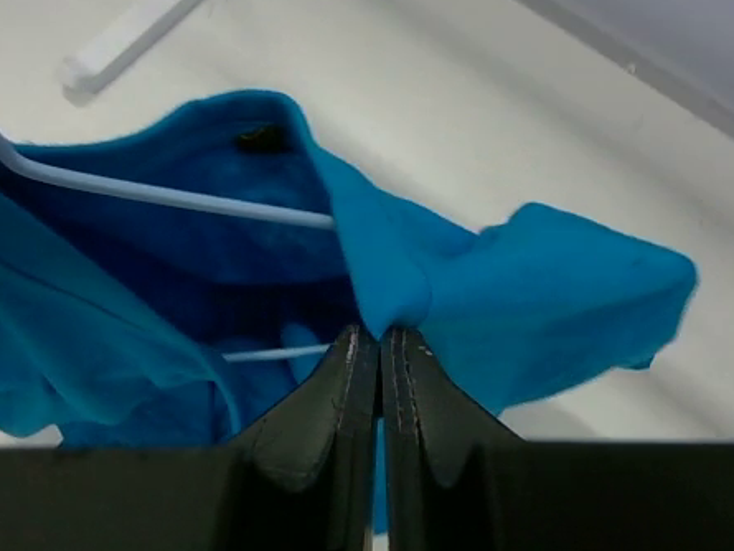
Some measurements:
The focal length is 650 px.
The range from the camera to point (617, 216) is 21.2 inches.
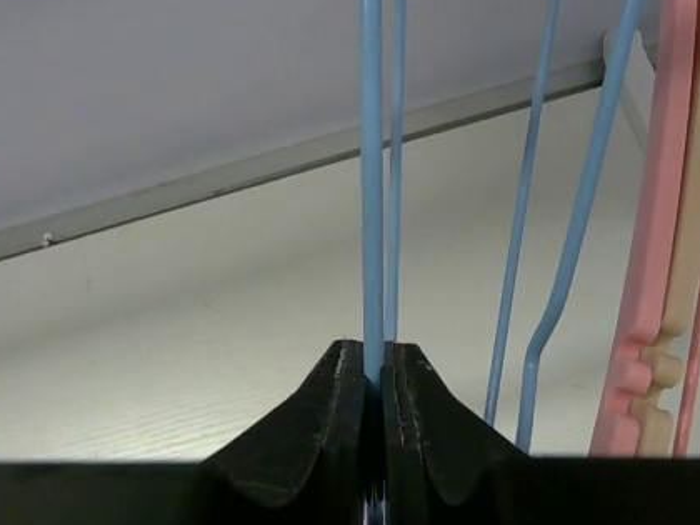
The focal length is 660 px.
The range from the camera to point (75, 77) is 17.8 inches.
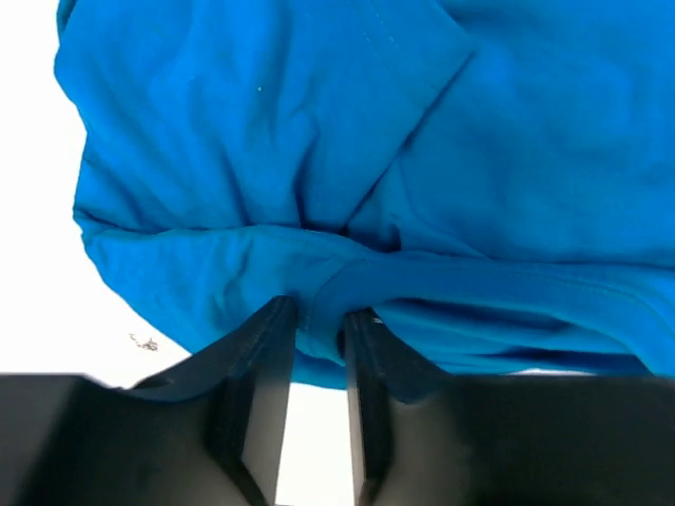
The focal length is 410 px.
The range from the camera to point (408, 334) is 6.1 inches.
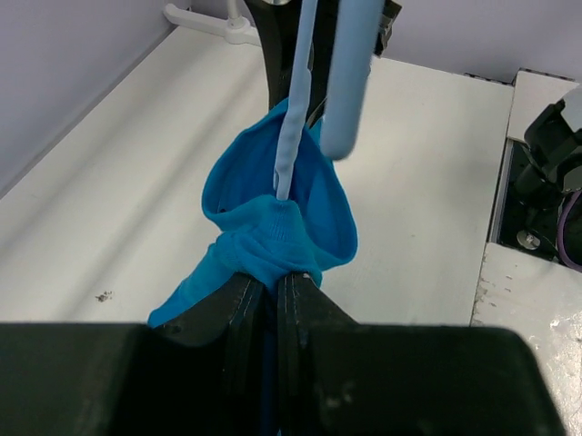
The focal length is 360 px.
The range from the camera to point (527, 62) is 25.2 inches.
